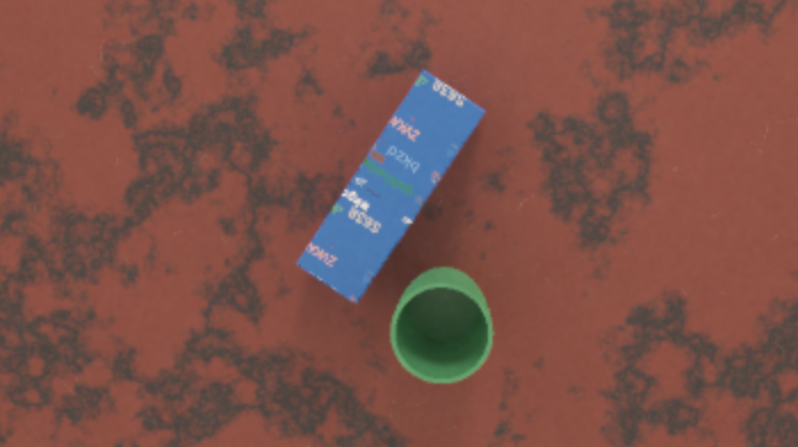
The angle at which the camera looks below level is 82°.
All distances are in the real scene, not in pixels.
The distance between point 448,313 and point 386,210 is 2.6 inches.
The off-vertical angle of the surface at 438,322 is 89°.
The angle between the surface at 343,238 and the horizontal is 0°.
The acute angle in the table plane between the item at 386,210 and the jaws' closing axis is 54°.
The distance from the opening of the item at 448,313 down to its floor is 2.0 inches.
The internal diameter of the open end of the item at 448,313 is 1.4 inches.
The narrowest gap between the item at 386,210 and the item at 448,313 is 0.5 inches.
